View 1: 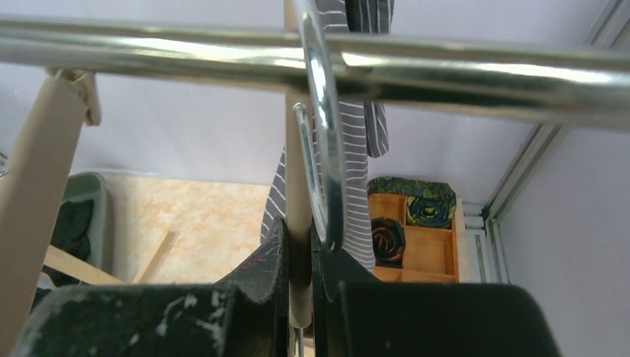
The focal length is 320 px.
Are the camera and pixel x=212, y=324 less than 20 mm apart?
No.
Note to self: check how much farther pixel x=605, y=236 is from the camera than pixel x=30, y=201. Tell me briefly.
Depth-wise, pixel x=605, y=236 exceeds pixel x=30, y=201 by 203 mm.
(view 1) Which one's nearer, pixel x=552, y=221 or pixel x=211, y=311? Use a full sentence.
Of pixel x=552, y=221 and pixel x=211, y=311, the camera is closer to pixel x=211, y=311.
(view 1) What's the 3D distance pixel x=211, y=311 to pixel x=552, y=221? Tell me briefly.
The 3D distance between pixel x=211, y=311 and pixel x=552, y=221 comes to 579 mm.
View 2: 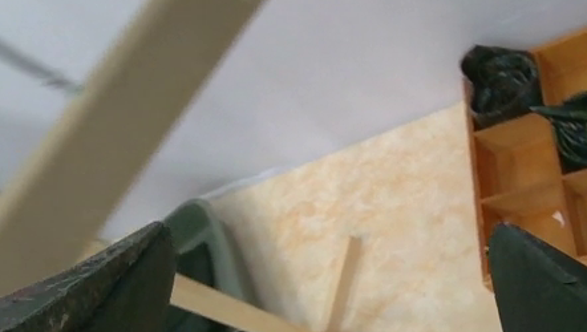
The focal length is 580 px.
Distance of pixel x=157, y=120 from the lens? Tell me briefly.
Pixel x=157, y=120 sits 187 mm from the camera.
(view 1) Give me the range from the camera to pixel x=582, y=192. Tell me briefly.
The camera sees pixel x=582, y=192 at a depth of 414 mm.
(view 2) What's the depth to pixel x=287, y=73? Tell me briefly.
The depth at pixel x=287, y=73 is 714 mm.
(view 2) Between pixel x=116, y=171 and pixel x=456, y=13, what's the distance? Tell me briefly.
Going straight from pixel x=116, y=171 to pixel x=456, y=13 covers 511 mm.
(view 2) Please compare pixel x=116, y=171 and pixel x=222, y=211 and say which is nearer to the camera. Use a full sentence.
From the camera's viewpoint, the closer of pixel x=116, y=171 and pixel x=222, y=211 is pixel x=116, y=171.
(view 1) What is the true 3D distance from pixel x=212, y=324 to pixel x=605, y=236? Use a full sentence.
Measured point to point, pixel x=212, y=324 and pixel x=605, y=236 are 493 mm apart.
